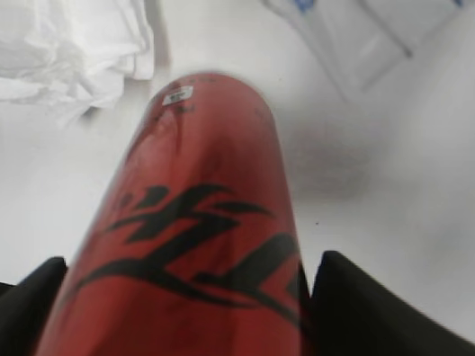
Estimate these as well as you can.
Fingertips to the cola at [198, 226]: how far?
roughly 3.9 cm
